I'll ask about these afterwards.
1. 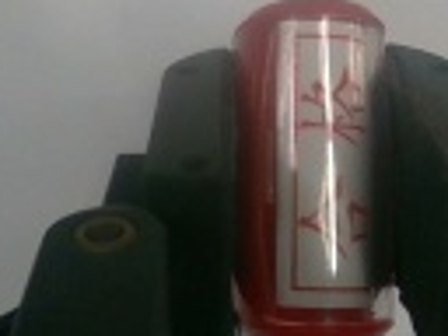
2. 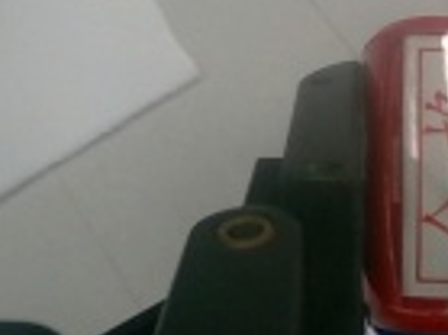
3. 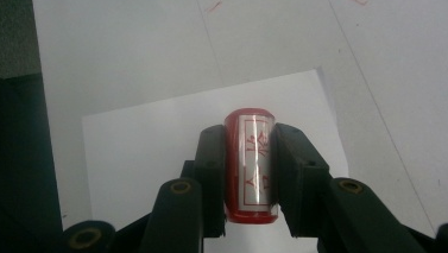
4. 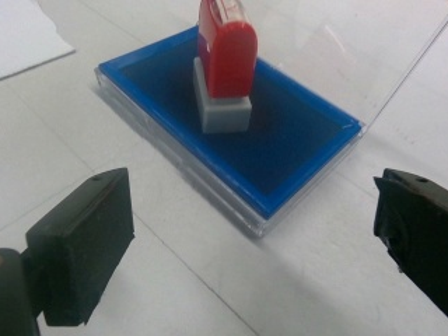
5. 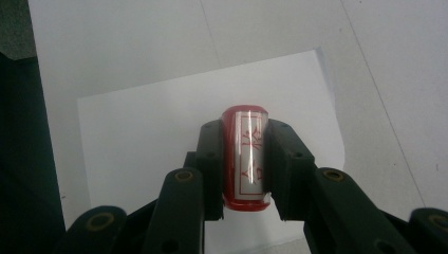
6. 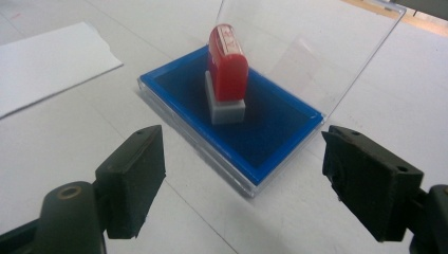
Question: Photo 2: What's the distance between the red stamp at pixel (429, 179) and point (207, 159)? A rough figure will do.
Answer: 13 centimetres

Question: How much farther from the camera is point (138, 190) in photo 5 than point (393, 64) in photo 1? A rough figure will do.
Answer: 3 centimetres

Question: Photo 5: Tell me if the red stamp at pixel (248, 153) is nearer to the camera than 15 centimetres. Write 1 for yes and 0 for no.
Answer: 1

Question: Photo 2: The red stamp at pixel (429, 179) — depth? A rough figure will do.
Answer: 8 centimetres

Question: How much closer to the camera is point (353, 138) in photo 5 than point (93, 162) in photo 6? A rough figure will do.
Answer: 2 centimetres

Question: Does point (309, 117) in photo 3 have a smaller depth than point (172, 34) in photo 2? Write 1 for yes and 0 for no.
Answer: 1

